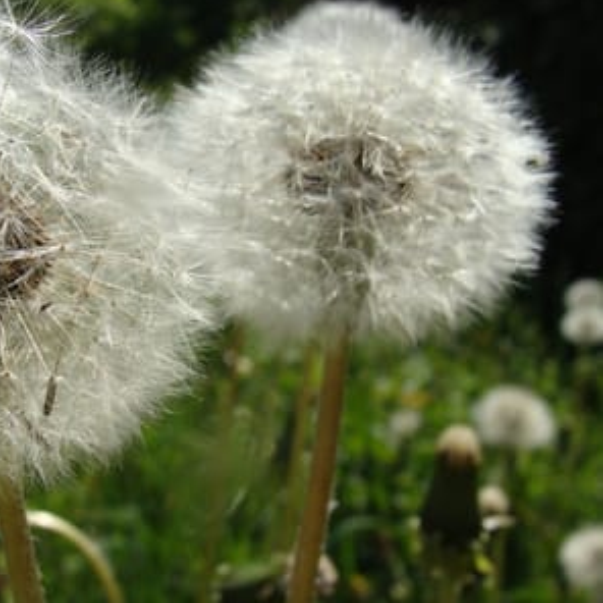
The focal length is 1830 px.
The second dandelion seed head located at (361, 174) is how far from pixel (70, 72) (metres)? Leave out the unit.
Answer:
0.036
What's the depth to the second dandelion seed head located at (361, 174) (metres)? Leave out the unit.
Answer:
0.203
Tell me how far into the scene pixel (341, 113) sits, measured from the camera. [metres] Leave out the unit.
Answer:
0.206
dist pixel (341, 113) to pixel (131, 394) (metres)? Leave out the unit.
Answer:
0.045
Estimate the camera's range to pixel (166, 377). [metres] Leave out the unit.
Answer:
0.181
Estimate how far from the lens pixel (131, 394) is. [metres] Leave out the unit.
Answer:
0.181
